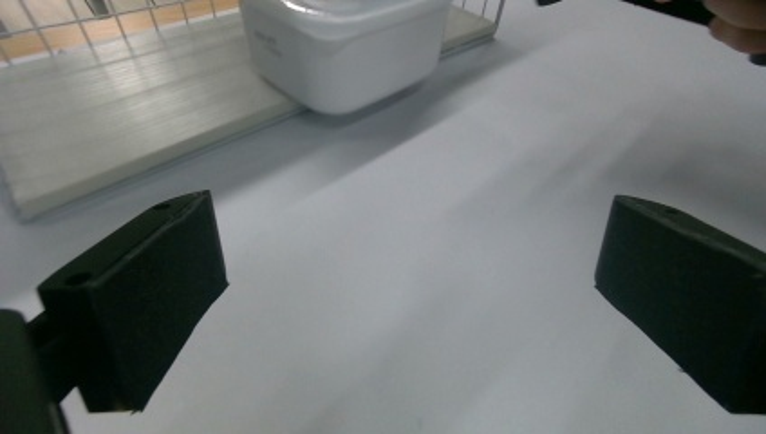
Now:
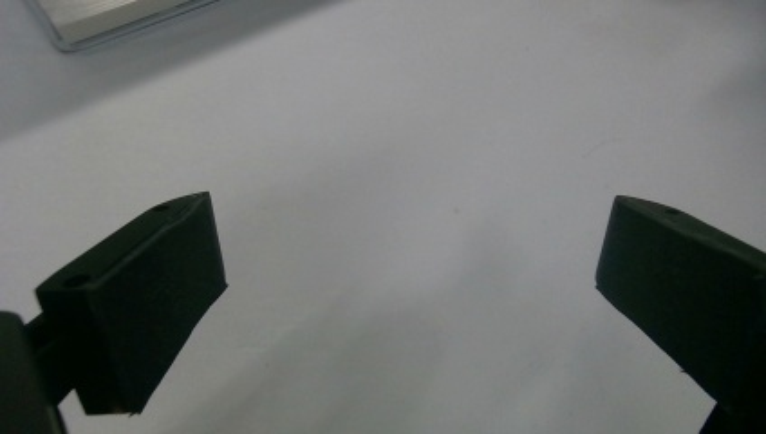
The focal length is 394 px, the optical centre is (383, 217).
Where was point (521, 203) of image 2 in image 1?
[490, 409]
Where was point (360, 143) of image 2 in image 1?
[324, 335]
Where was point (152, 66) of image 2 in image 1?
hidden
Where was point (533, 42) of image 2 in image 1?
[499, 205]
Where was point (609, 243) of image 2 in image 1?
on the gripper
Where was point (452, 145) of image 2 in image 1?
[419, 335]
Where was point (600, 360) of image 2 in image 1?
out of view
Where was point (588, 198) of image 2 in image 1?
[559, 399]
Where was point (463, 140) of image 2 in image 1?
[430, 327]
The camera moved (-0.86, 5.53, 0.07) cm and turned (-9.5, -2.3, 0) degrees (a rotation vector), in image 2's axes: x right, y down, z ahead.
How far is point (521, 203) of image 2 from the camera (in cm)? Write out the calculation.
Match in image 1: (490, 409)
Lens distortion: small
Corrected for the turn = (490, 409) rotated by (9.5, 2.3, 0) degrees = (500, 335)
Disparity in y = 335 − 203 = 132 px
Pixels from centre = 335 − 217 = 118 px
Depth = (focal length × move down − pixels from centre × move ahead) ÷ disparity = (394 × 5.53 − 118 × 0.07) ÷ 132 = (2178.82 − 8.26) ÷ 132 = 2170.56 ÷ 132 = 16.4 cm
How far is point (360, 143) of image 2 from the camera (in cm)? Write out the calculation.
Match in image 1: (324, 335)
Lens distortion: small
Corrected for the turn = (324, 335) rotated by (9.5, 2.3, 0) degrees = (342, 266)
Disparity in y = 266 − 143 = 123 px
Pixels from centre = 266 − 217 = 49 px
Depth = (focal length × move down − pixels from centre × move ahead) ÷ disparity = (394 × 5.53 − 49 × 0.07) ÷ 123 = (2178.82 − 3.43) ÷ 123 = 2175.39 ÷ 123 = 17.7 cm
